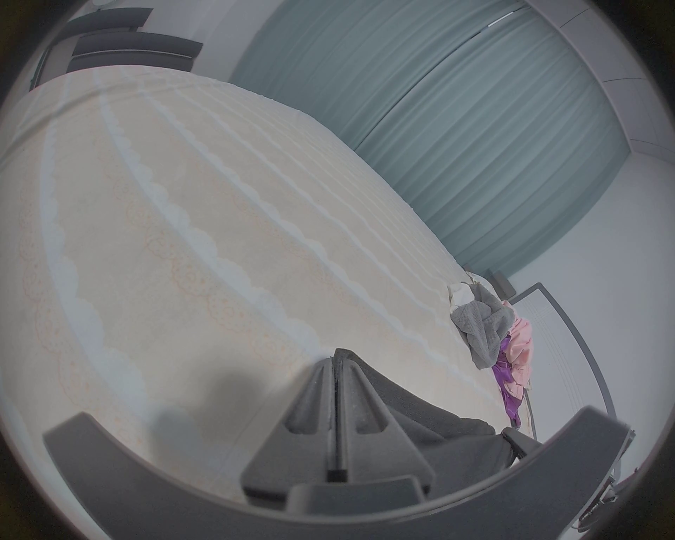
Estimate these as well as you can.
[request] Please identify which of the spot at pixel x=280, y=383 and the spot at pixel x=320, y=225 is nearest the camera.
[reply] spot at pixel x=280, y=383
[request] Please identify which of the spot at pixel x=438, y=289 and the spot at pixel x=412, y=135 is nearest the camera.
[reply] spot at pixel x=438, y=289
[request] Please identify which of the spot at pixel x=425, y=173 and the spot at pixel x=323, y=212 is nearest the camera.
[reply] spot at pixel x=323, y=212
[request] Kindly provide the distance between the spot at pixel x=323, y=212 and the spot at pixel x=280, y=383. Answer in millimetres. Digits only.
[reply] 189
